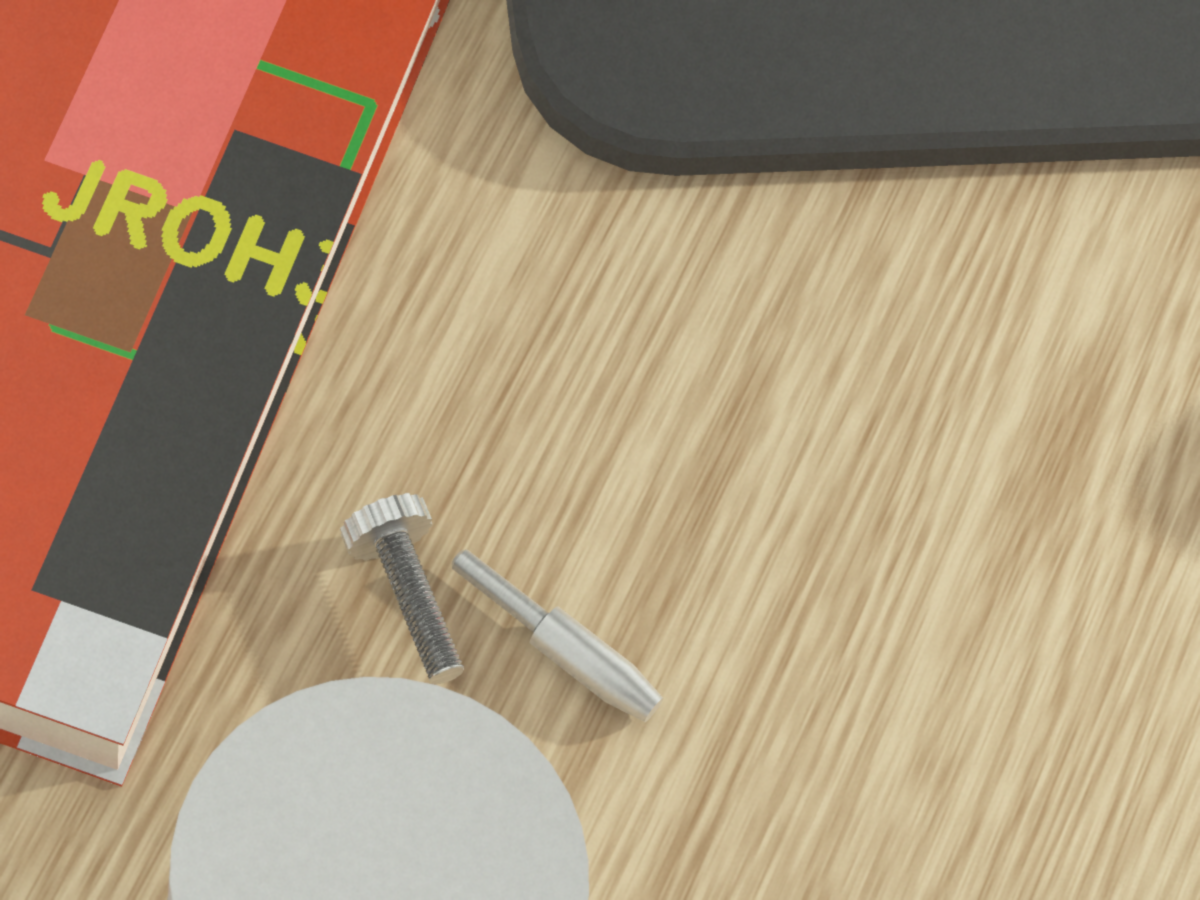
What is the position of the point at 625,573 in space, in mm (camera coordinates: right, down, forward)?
(4, 20, 616)

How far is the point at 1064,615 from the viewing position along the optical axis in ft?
2.044

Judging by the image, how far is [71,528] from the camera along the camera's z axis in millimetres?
588

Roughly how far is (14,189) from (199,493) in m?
0.062

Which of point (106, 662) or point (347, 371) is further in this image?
point (347, 371)

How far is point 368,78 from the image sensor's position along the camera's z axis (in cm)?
63.0

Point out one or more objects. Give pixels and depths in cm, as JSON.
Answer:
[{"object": "bolt", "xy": [402, 566], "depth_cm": 60.2}]

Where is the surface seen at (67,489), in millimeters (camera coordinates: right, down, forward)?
(-83, 6, 590)

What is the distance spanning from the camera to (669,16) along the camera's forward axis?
0.653m

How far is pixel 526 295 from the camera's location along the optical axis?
637 millimetres

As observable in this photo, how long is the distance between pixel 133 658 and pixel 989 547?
0.144 meters

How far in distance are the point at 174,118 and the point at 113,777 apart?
110 mm

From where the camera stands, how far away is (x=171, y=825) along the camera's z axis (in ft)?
1.928

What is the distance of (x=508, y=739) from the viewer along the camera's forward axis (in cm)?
27.6

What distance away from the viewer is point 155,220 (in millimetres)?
613

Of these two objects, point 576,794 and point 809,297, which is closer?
point 576,794

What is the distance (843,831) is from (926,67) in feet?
0.454
